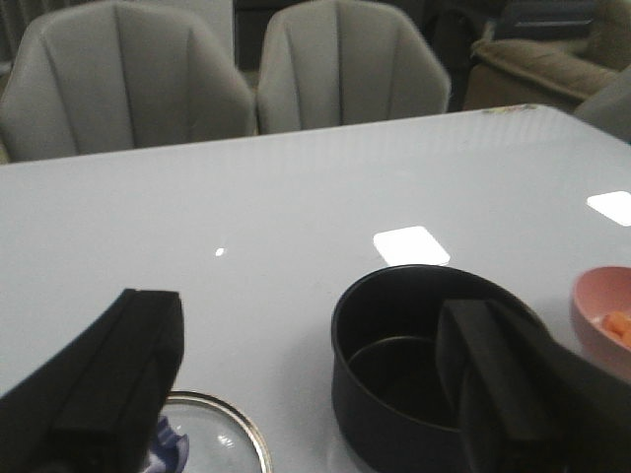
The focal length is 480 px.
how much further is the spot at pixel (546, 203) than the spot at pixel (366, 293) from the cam 291 mm
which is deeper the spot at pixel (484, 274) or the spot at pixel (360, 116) the spot at pixel (360, 116)
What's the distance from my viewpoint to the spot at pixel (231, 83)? 1033 mm
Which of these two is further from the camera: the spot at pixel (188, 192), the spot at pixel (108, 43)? the spot at pixel (108, 43)
